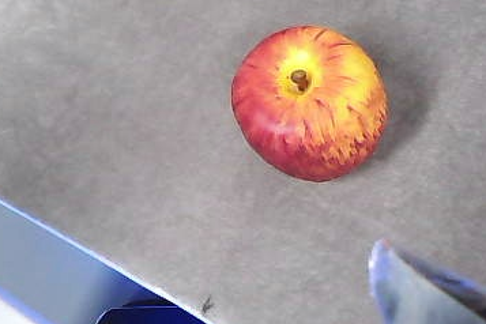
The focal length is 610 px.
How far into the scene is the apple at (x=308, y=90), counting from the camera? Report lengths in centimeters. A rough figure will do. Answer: Somewhere near 28 cm.
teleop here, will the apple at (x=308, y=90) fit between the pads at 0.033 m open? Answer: No.
